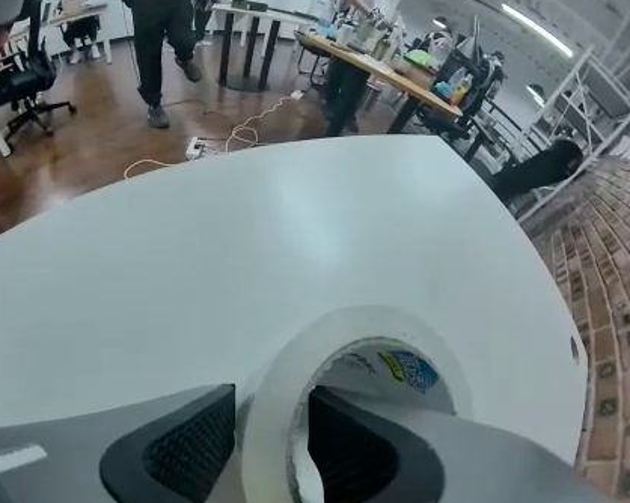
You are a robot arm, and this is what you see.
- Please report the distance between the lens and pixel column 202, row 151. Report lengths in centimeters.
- around 130.7cm
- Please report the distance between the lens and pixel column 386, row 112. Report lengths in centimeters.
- around 292.8cm
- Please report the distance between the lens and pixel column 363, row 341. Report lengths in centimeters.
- around 10.0cm
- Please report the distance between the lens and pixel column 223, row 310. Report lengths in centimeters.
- around 12.0cm
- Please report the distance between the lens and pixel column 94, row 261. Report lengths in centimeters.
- around 10.3cm
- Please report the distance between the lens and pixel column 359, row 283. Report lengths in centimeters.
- around 16.7cm
